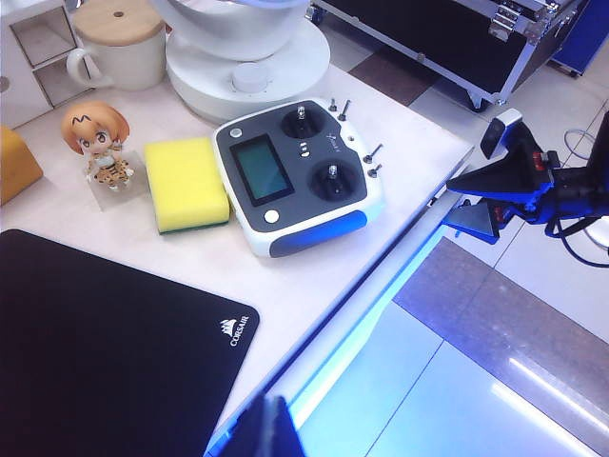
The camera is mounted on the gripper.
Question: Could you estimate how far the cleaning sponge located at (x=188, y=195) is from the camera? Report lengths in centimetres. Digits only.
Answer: 43.1

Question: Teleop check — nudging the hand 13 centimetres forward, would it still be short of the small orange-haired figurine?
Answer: Yes

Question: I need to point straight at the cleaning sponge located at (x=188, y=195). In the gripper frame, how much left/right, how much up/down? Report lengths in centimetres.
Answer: 11.7 left / 10.0 down

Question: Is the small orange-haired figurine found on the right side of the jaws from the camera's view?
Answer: No

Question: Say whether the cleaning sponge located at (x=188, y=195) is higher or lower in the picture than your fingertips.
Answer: Higher

